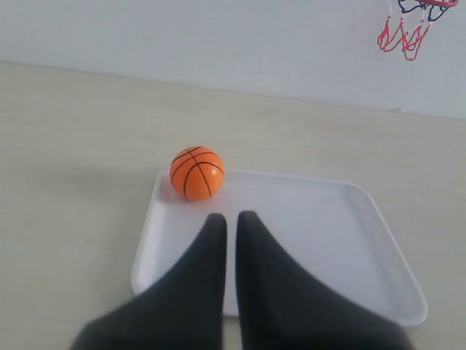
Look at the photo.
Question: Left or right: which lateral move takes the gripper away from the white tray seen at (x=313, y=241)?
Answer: left

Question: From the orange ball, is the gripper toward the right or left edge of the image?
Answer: right

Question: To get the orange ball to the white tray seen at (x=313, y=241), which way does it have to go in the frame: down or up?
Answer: down

